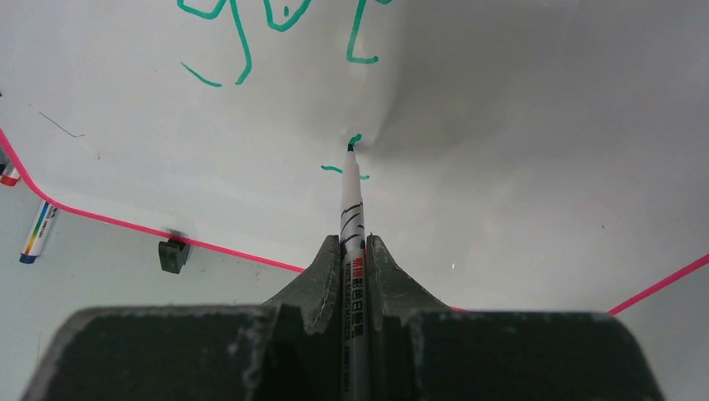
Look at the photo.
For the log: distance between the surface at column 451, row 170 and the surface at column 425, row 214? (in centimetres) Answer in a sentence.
Between the surface at column 451, row 170 and the surface at column 425, row 214, the distance is 3.6 cm.
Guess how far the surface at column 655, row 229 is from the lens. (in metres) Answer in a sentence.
The surface at column 655, row 229 is at a depth of 0.195 m.
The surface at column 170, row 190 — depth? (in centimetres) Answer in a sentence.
The range from the camera to the surface at column 170, row 190 is 22.5 cm.
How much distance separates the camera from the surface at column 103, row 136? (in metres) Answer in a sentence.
The camera sees the surface at column 103, row 136 at a depth of 0.199 m.
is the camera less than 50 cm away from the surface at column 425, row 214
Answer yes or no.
yes
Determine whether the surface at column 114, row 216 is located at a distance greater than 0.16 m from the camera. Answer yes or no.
yes
